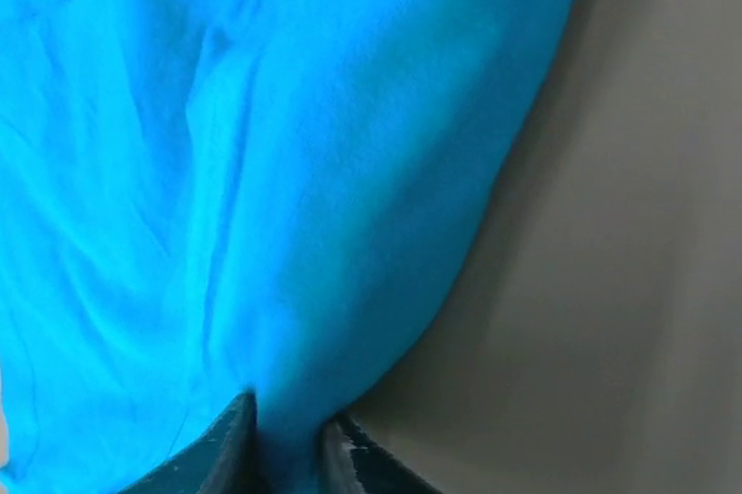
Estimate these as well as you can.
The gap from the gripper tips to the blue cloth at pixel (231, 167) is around 6.0 cm.
